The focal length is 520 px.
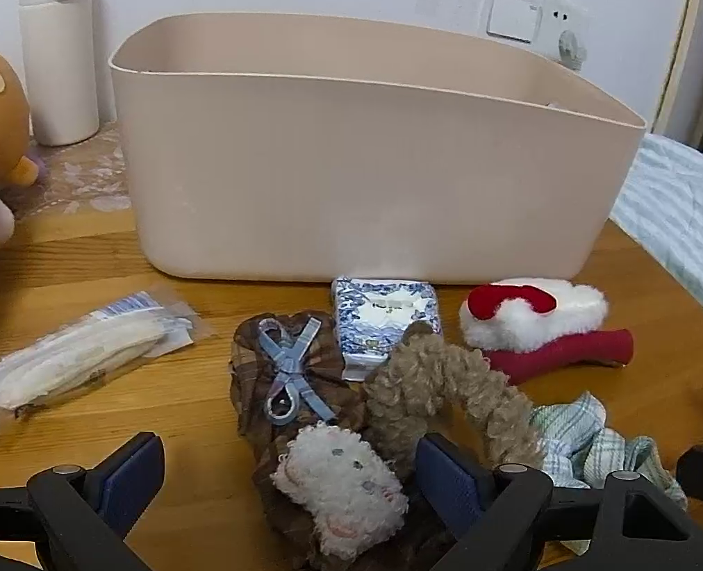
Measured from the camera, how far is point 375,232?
0.257 m

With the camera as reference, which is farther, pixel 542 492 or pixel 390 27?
pixel 390 27

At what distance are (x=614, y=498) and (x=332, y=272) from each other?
0.671 ft

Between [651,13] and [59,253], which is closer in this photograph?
[59,253]

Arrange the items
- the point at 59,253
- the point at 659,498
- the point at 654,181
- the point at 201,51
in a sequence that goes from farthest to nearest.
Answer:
the point at 654,181 → the point at 201,51 → the point at 59,253 → the point at 659,498

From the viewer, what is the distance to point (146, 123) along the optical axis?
0.207m

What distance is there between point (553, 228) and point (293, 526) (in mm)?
212

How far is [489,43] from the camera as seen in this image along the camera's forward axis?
1.278 ft

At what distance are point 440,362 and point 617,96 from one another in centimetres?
70.4

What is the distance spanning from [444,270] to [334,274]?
0.061 meters

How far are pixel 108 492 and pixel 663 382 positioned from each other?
0.293 m

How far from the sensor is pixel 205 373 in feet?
0.733

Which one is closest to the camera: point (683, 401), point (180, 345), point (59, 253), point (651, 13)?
point (180, 345)

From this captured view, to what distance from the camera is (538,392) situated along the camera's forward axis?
24.4cm

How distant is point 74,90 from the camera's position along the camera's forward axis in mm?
385

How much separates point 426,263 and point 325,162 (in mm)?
84

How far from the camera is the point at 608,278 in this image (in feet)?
1.136

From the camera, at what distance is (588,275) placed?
344 mm

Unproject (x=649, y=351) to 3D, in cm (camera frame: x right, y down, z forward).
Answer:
(18.7, 3.8, 28.5)

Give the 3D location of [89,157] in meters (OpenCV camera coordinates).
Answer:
(-0.218, -0.112, 0.392)

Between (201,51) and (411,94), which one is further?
(201,51)

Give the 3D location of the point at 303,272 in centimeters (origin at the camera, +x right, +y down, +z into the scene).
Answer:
(-2.5, -0.7, 27.0)

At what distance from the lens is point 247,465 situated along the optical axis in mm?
189
